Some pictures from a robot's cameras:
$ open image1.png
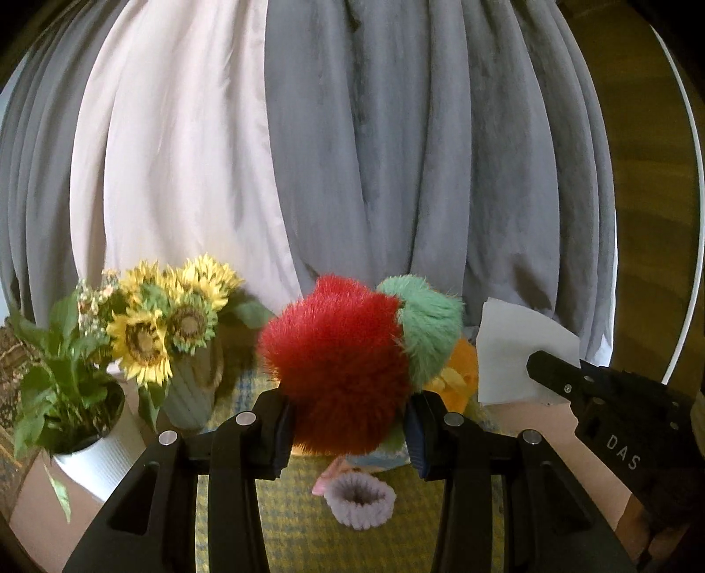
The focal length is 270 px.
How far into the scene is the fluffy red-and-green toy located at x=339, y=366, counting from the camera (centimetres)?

8.8cm.

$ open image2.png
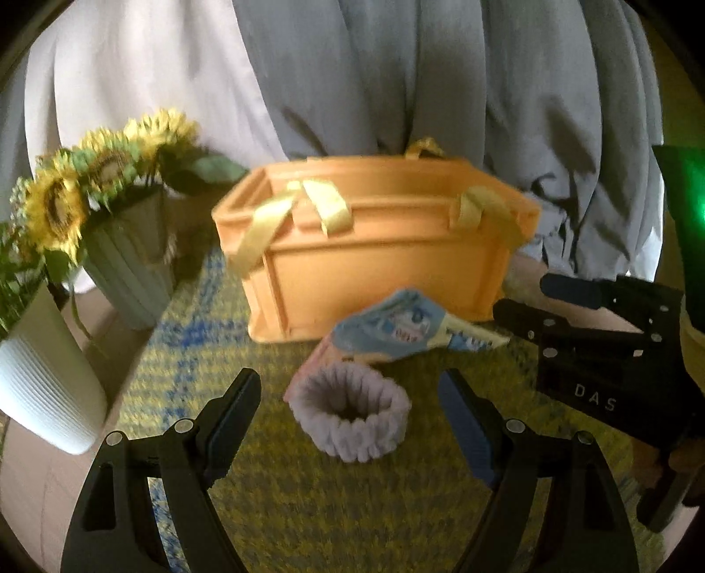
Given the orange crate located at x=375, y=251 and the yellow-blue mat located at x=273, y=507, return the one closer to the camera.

The yellow-blue mat.

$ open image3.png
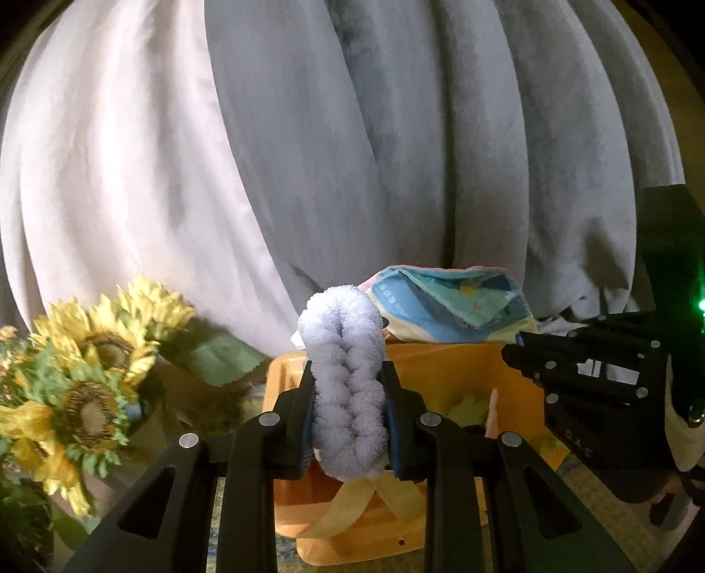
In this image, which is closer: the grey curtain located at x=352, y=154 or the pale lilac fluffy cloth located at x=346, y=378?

The pale lilac fluffy cloth.

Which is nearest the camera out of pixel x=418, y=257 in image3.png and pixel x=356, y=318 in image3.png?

Pixel x=356, y=318 in image3.png.

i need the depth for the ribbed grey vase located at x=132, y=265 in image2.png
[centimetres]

22.7cm.

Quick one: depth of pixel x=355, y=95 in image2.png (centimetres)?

27.2cm.

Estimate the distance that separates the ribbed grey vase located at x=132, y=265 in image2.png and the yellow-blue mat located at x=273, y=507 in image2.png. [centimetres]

27.4cm.

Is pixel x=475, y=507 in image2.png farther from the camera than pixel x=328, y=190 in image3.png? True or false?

False.

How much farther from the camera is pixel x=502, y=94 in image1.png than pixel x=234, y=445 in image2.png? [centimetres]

24.8cm.

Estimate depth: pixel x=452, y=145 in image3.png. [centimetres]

24.4cm.

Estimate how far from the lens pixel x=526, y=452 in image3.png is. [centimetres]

5.5cm.

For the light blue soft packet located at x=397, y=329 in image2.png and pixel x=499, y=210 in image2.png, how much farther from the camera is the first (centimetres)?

7.3cm.

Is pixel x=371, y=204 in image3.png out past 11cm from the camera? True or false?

True.

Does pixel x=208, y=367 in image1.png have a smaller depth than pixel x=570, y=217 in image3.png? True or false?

False.

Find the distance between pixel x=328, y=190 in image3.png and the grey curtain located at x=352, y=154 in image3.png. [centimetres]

4.0cm.

